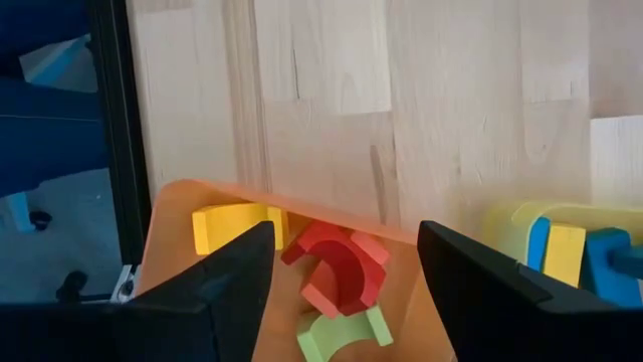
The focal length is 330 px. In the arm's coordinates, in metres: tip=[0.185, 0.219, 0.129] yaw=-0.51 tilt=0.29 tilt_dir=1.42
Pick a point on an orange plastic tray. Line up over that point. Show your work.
Orange plastic tray: at (177, 217)
Going straight down, the gripper lands at: (353, 189)
Gap right in the image ≈ -0.109 m
Gap up in the image ≈ -0.013 m
Image right, in the arm's axes = (cos(yaw), sin(yaw)) = (cos(-0.51), sin(-0.51)) = (0.873, -0.488)
Image up, in the arm's axes = (-sin(yaw), cos(yaw)) = (0.488, 0.873)
Move = gap right × image right + gap up × image up = -0.109 × (0.873, -0.488) + (-0.013) × (0.488, 0.873) = (-0.102, 0.042) m
New position = tip + move = (0.185, 0.219) + (-0.102, 0.042) = (0.083, 0.261) m
Distance to move = √((-0.102)² + 0.042²) = 0.110 m
Lined up to begin with (within 0.02 m)? 0.110 ≥ 0.02, so no
